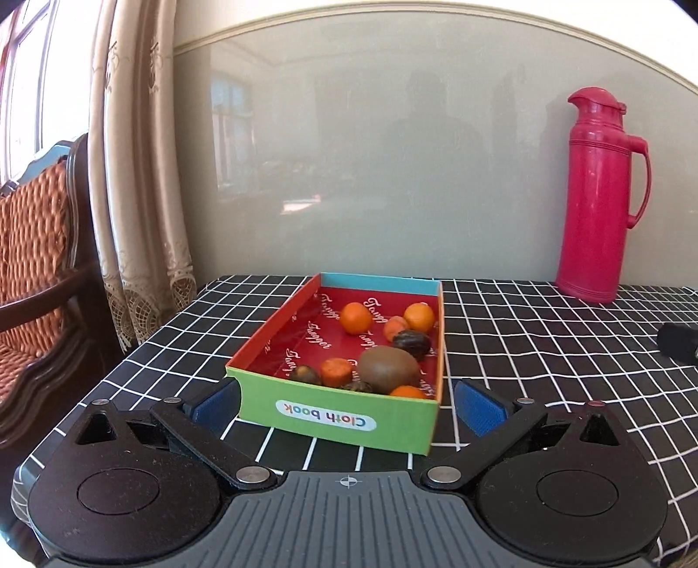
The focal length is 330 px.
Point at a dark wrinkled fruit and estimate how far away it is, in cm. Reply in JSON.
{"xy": [412, 340], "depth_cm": 33.2}
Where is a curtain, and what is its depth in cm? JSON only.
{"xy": [140, 175], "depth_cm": 52.2}
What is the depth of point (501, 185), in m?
0.535
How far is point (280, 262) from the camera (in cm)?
66.7
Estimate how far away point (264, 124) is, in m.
0.561
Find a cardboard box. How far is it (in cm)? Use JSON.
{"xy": [271, 350], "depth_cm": 32.1}
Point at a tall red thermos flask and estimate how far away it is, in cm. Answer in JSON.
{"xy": [596, 210], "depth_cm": 41.8}
